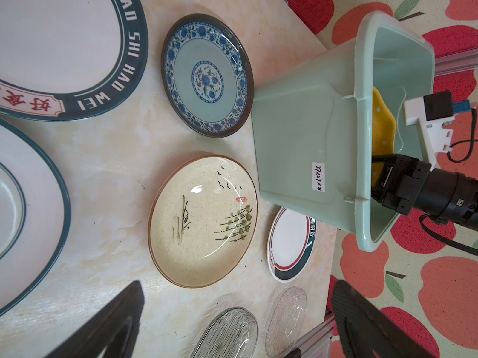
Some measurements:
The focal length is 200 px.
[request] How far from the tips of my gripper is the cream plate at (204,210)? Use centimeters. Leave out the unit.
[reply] 22.1
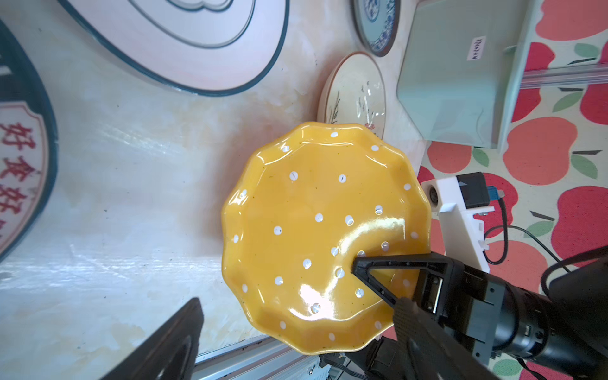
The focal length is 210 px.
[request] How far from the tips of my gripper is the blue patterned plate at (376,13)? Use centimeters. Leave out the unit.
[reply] 42.5
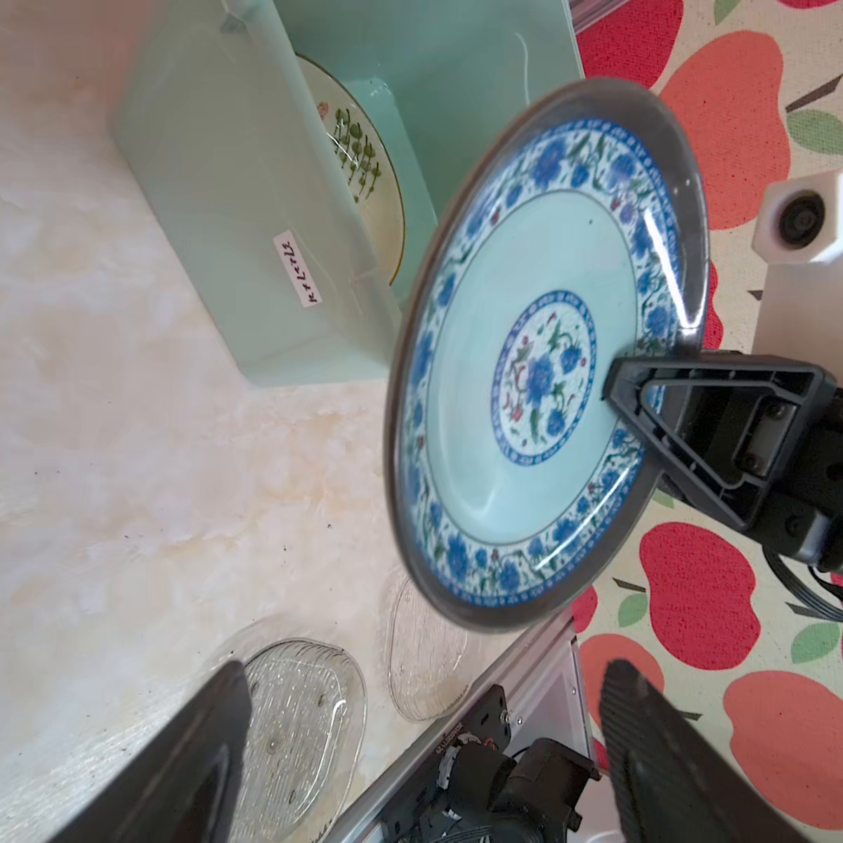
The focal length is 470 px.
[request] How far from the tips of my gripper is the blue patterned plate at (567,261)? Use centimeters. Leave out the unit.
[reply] 11.4
